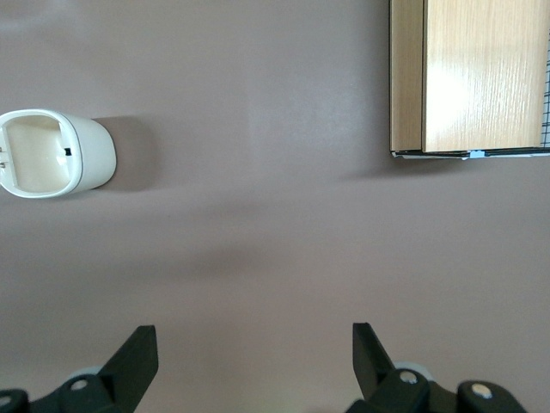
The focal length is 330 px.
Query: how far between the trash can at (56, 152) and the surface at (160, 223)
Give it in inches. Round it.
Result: From the trash can at (56, 152) to the surface at (160, 223) it is 9 inches.
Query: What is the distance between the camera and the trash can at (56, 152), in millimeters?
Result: The z-distance from the camera to the trash can at (56, 152) is 596 millimeters.
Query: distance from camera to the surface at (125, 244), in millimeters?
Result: In this image, the depth of the surface at (125, 244) is roughly 645 millimeters.
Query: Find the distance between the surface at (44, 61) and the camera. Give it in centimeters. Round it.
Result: The camera is separated from the surface at (44, 61) by 59 centimeters.
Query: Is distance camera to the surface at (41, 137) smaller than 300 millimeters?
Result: no
